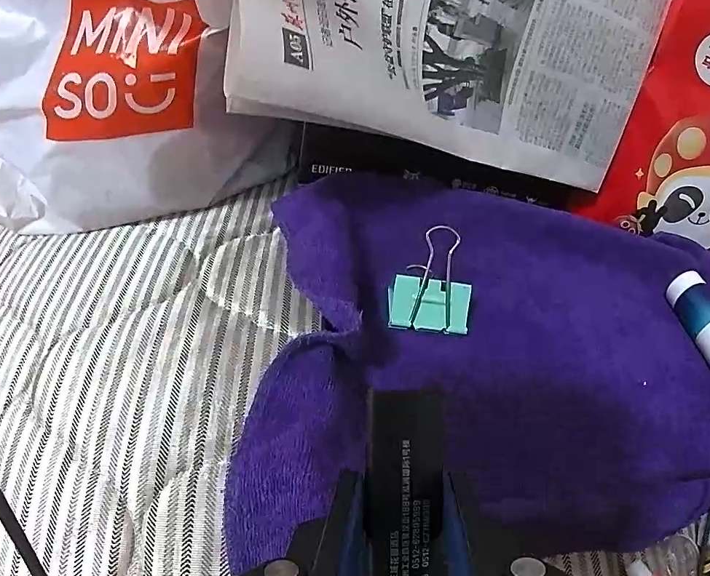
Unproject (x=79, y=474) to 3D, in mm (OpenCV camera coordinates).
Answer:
(-122, 73, 154)

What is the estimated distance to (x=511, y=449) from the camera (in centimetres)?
18.5

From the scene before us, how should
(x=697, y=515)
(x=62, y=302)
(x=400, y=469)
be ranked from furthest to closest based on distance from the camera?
(x=62, y=302) > (x=697, y=515) > (x=400, y=469)

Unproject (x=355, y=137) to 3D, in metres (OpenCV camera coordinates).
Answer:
(-0.002, -0.104, 0.296)

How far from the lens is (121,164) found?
223 mm

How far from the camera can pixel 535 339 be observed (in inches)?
9.44

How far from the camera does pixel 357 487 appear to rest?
105mm

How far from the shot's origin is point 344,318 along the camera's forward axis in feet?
0.584

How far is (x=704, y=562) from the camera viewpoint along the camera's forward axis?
0.136 meters

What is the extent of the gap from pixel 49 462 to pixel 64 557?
44 mm

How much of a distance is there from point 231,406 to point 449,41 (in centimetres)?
22.8

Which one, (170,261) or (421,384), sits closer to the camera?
(421,384)

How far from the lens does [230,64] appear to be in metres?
0.154

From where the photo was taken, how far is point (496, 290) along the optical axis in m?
0.264

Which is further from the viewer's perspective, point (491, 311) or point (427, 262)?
point (427, 262)

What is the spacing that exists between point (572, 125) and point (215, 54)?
0.222 metres

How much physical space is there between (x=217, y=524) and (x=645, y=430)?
0.741ft

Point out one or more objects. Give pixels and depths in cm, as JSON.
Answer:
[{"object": "newspaper", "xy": [444, 12], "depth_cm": 22.2}, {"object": "white Miniso bag", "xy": [103, 85], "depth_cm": 18.1}, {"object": "green binder clip", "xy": [430, 301], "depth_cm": 22.8}, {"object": "purple towel", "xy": [553, 390], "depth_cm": 21.4}, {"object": "black rectangular stick", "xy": [406, 507], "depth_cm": 10.2}]
